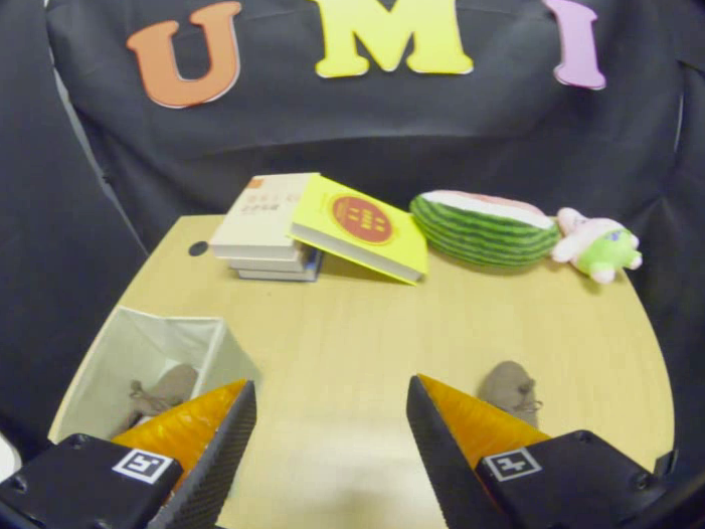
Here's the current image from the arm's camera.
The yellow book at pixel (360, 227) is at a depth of 59 centimeters.
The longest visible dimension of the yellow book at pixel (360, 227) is 26 centimeters.
